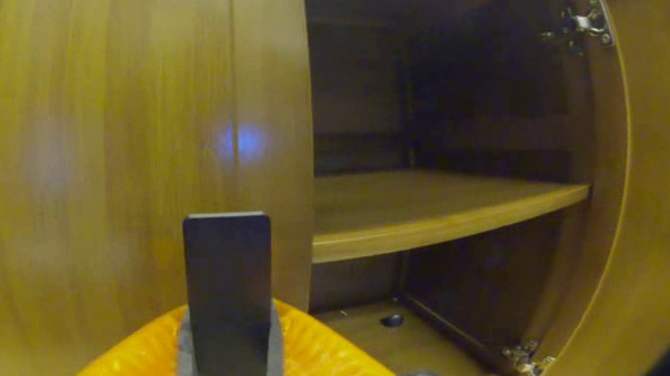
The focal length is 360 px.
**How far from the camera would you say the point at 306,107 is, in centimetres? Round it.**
I'd say 16 centimetres.

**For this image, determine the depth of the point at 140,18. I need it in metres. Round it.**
Maybe 0.13 metres.

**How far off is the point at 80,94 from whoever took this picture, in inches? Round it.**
Estimated at 5 inches.

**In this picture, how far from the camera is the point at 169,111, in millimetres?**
About 141 millimetres.

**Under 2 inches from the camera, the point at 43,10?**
no

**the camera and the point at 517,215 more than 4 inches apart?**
yes

